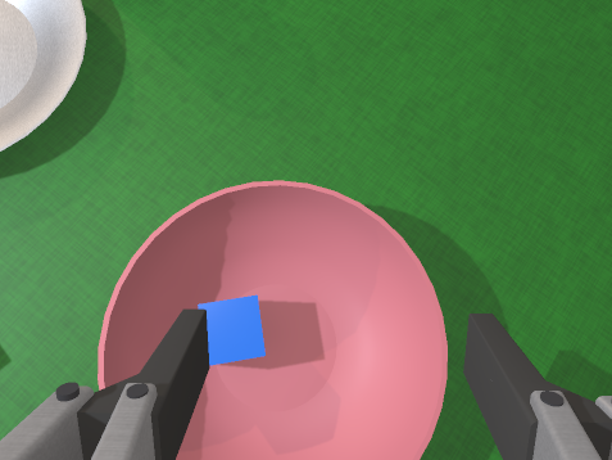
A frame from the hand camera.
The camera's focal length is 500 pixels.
i need the depth for the bowl at x=323, y=346
Answer: Around 0.328 meters
Give me the range from the camera to the cube at x=234, y=329.
Answer: Around 0.290 meters
please estimate depth for the point at x=207, y=168
Answer: Around 0.351 meters
What distance is the point at x=576, y=219 from the camera at?
Answer: Around 0.365 meters
Estimate the distance that separates the bowl at x=323, y=346 and the cube at x=234, y=329.
Answer: Around 0.067 meters
Compute the depth of the point at x=170, y=188 in camera coordinates.
Answer: Around 0.346 meters
i need the depth for the point at x=87, y=125
Answer: Around 0.352 meters
Estimate the distance from the camera to the point at x=345, y=343.
Answer: Around 0.328 meters
